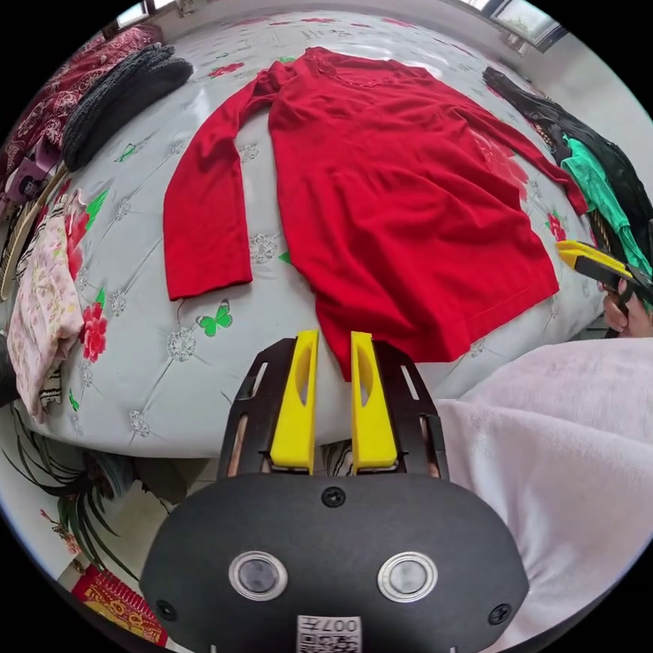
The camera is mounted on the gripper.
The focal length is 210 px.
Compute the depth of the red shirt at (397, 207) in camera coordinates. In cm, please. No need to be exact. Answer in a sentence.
From where the picture was taken, the red shirt at (397, 207) is about 17 cm away.
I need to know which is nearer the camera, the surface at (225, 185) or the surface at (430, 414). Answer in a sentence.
Measured from the camera, the closer of the surface at (225, 185) and the surface at (430, 414) is the surface at (430, 414).
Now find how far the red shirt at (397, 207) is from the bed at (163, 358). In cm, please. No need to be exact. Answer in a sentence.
The 3D distance between the bed at (163, 358) and the red shirt at (397, 207) comes to 26 cm.
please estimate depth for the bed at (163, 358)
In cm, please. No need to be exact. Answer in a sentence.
The estimated depth of the bed at (163, 358) from the camera is 16 cm.
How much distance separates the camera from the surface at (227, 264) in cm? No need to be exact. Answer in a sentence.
The depth of the surface at (227, 264) is 17 cm.
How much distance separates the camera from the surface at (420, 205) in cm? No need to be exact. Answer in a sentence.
Measured from the camera, the surface at (420, 205) is 17 cm away.
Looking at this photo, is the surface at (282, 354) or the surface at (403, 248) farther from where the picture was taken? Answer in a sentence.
Of the surface at (282, 354) and the surface at (403, 248), the one farther from the camera is the surface at (403, 248).
